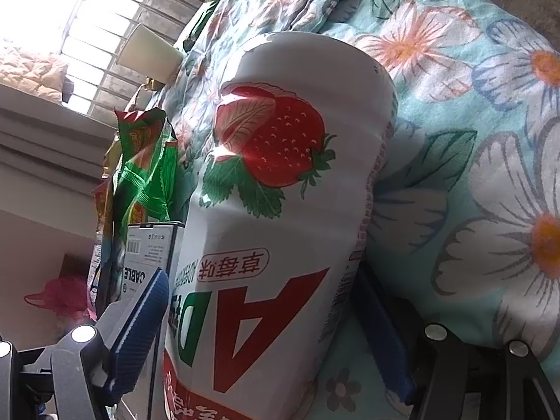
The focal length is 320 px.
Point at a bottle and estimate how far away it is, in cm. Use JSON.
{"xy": [281, 202], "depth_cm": 7.8}
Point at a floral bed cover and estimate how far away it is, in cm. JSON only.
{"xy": [522, 211], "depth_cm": 6.6}
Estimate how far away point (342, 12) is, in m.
0.162
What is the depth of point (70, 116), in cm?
118.2
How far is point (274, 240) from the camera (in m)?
0.078
